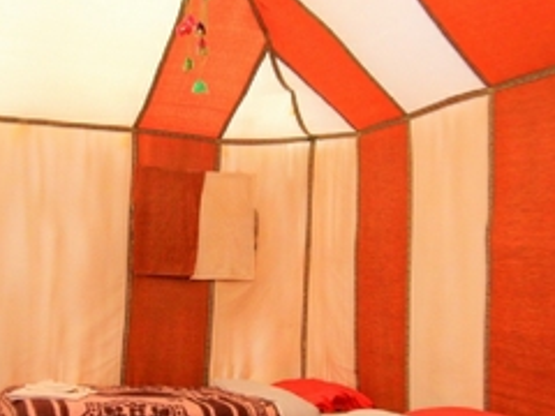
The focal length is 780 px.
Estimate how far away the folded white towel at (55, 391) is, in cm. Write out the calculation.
Endpoints: (10, 390), (94, 391)
Actual size ≈ 27.7 cm
Apparent size = √((94 - 10)² + (391 - 390)²) = 84 px
Depth = focal length × actual size / apparent size = 780 × 27.7 / 84 = 257.2 cm
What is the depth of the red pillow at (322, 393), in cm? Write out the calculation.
Endpoints: (273, 385), (372, 407)
Actual size ≈ 35.8 cm
Apparent size = √((372 - 273)² + (407 - 385)²) = 101 px
Depth = focal length × actual size / apparent size = 780 × 35.8 / 101 = 276.5 cm
